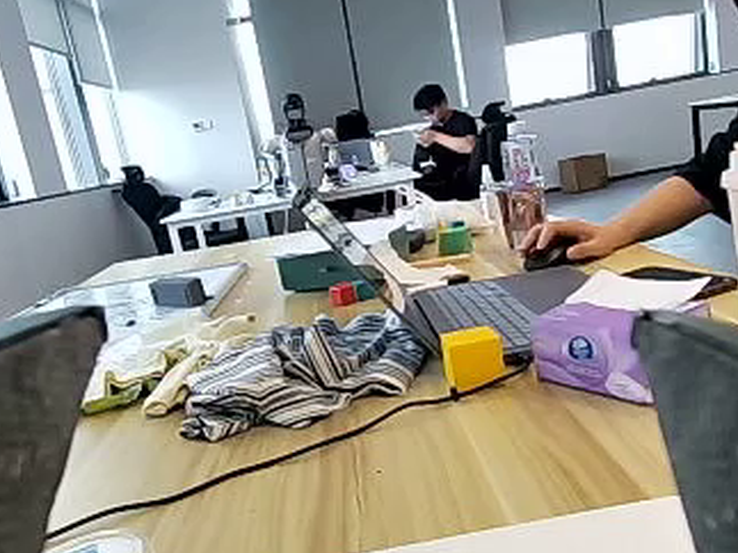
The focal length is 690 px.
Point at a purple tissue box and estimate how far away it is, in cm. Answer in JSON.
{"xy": [581, 339], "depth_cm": 60.1}
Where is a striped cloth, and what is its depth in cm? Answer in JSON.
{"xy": [295, 373], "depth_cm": 69.3}
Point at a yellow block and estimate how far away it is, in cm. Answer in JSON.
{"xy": [469, 350], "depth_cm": 64.5}
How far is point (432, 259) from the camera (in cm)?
119.4
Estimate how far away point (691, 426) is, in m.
0.080
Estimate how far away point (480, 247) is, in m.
1.229
